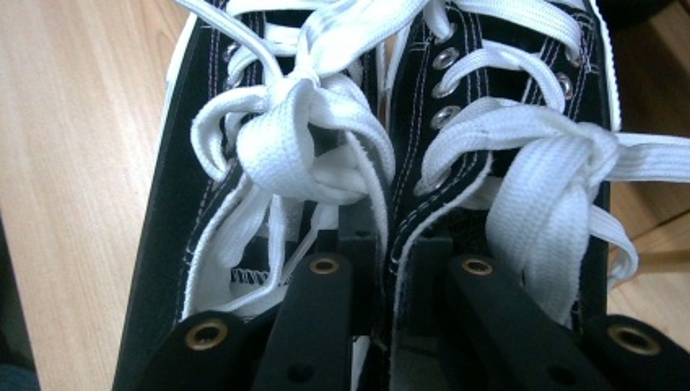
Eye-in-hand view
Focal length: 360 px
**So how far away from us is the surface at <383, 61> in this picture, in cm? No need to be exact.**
I'd estimate 13cm.

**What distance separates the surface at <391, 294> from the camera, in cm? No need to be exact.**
Depth: 9cm.

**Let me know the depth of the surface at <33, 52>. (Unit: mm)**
Approximately 244mm.

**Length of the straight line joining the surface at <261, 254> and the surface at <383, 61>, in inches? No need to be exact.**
Close to 3in.

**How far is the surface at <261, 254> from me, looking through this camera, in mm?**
Close to 108mm.

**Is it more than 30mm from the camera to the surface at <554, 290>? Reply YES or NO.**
YES.

